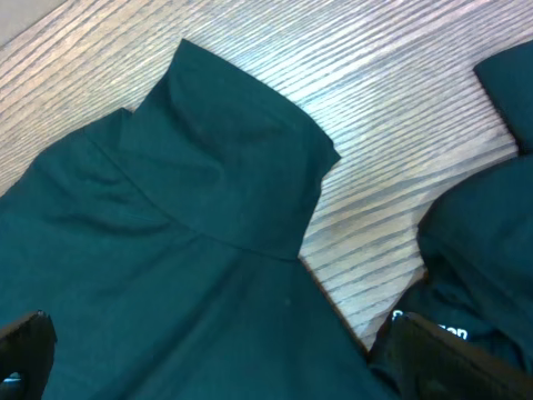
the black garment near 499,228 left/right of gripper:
right
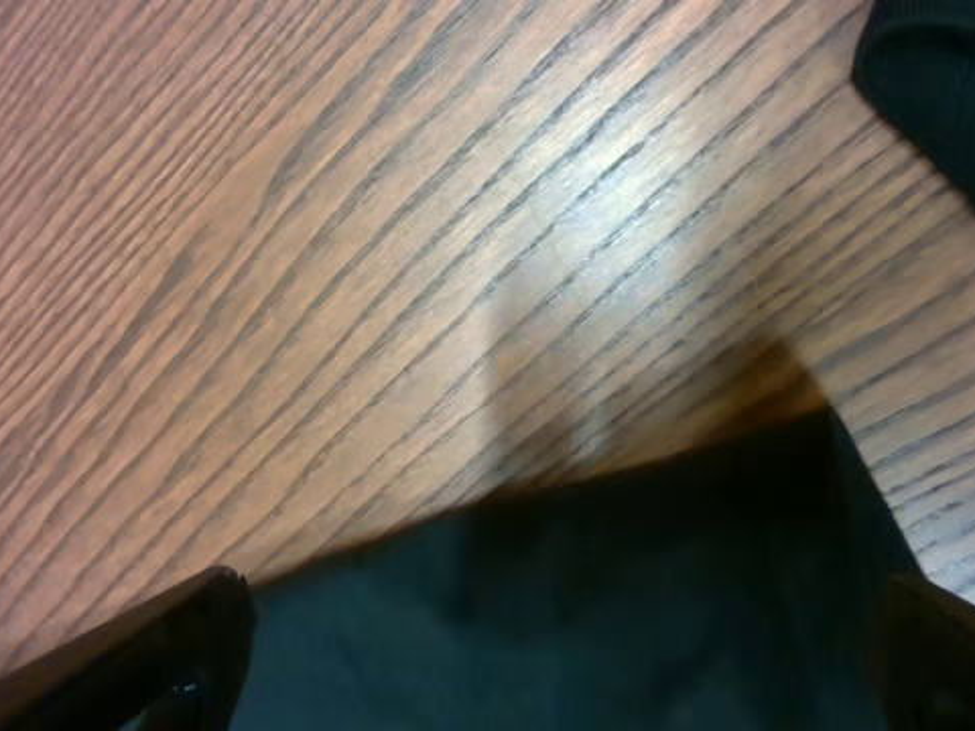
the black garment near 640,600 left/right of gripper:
right
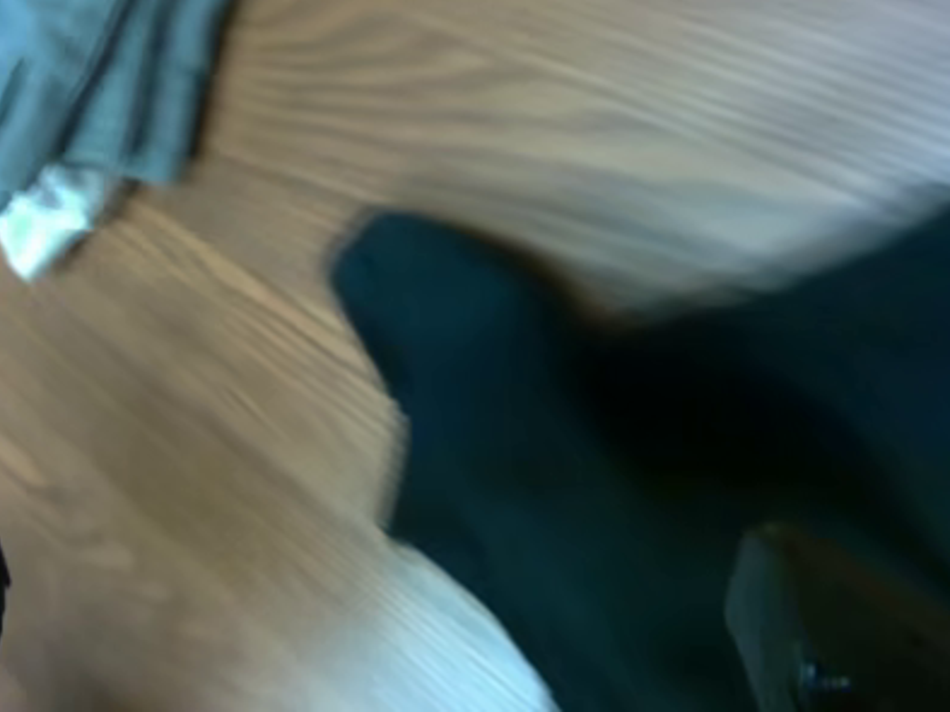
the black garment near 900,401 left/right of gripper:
right
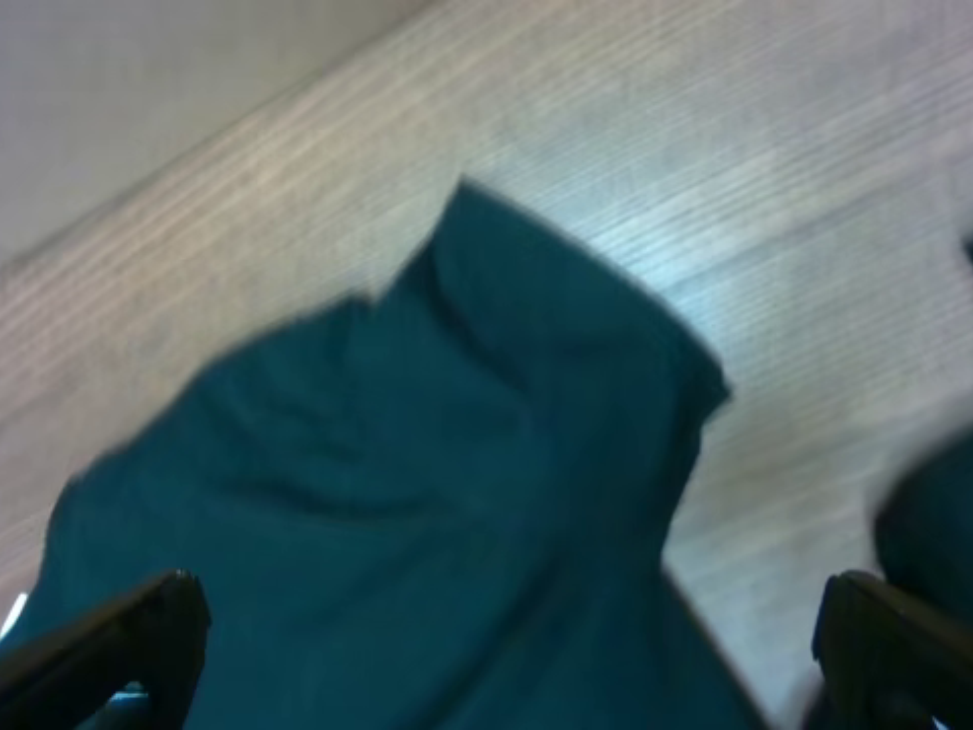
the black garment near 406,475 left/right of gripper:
left
